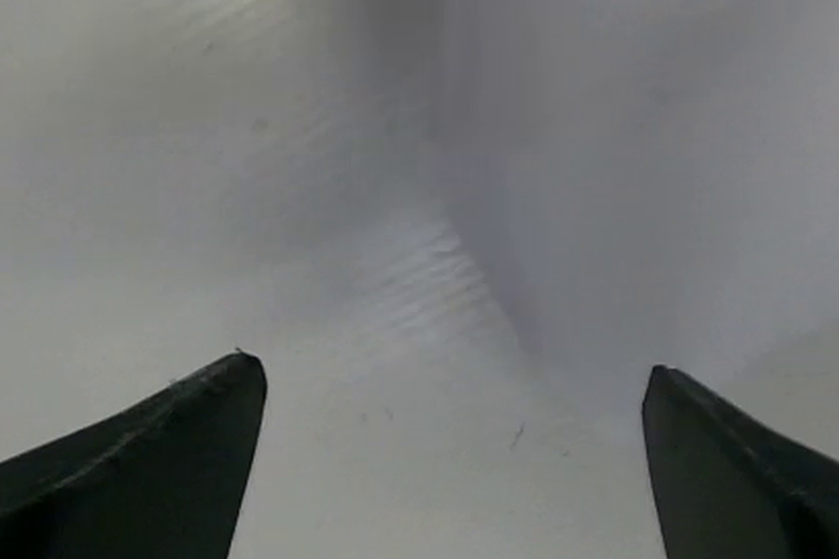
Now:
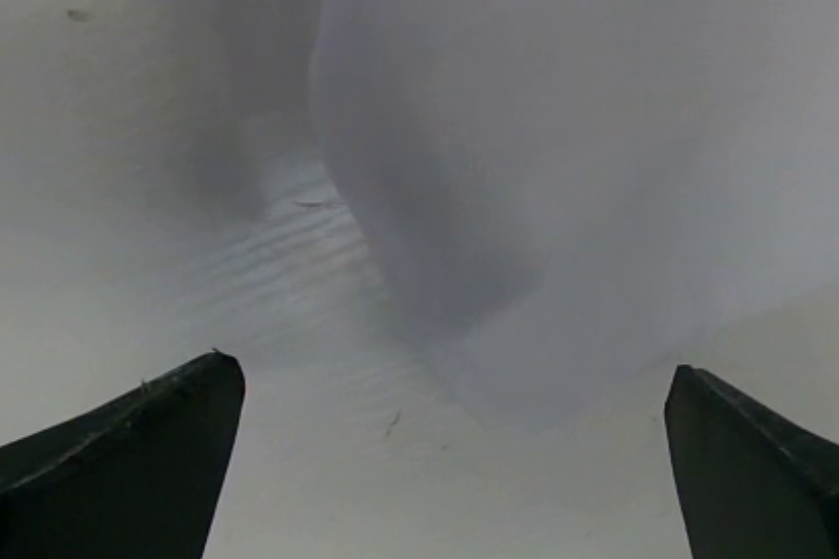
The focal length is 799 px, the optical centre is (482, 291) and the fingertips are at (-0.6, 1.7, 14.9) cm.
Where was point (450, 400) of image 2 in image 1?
[566, 410]
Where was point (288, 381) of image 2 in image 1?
[431, 398]
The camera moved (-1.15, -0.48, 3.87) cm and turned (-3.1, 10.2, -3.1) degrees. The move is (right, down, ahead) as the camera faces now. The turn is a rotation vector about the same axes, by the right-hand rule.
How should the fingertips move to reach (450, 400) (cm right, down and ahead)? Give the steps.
Same point in image 1: (566, 410)
Lens distortion: small
Without the rotation = (566, 410) rotated by (3.1, -10.2, 3.1) degrees = (418, 366)
Shift in y = 366 - 400 = -34 px
Pixels from centre = 366 - 291 = 75 px
Depth = (focal length * move down - pixels from centre * move ahead) / shift = (799 * (-0.48) - 75 * 3.87) / (-34) = (-383.52 - 290.25) / (-34) = -673.77 / (-34) = 19.8 cm
Right of the camera = (x - centre x) * depth / focal length = (450 - 482) * 19.8 / 799 = -0.8 cm
Down from the camera = (y - centre y) * depth / focal length = (400 - 291) * 19.8 / 799 = 2.7 cm
From the fingertips = (right, down, depth) - fingertips = (-0.8, 2.7, 19.8) - (-0.6, 1.7, 14.9) = (-0.2, 1.0, 4.9) cm
Between the fingers? no
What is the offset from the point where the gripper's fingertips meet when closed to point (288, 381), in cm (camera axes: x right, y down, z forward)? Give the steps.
Same point in image 1: (431, 398)
Lens distortion: small
Without the rotation = (431, 398) rotated by (3.1, -10.2, 3.1) degrees = (281, 350)
Shift in y = 350 - 381 = -31 px
Pixels from centre = 350 - 291 = 59 px
Depth = (focal length * move down - pixels from centre * move ahead) / shift = (799 * (-0.48) - 59 * 3.87) / (-31) = (-383.52 - 228.33) / (-31) = -611.85 / (-31) = 19.7 cm
Right of the camera = (x - centre x) * depth / focal length = (288 - 482) * 19.7 / 799 = -4.8 cm
Down from the camera = (y - centre y) * depth / focal length = (381 - 291) * 19.7 / 799 = 2.2 cm
From the fingertips = (right, down, depth) - fingertips = (-4.8, 2.2, 19.7) - (-0.6, 1.7, 14.9) = (-4.2, 0.5, 4.8) cm
Between the fingers? no
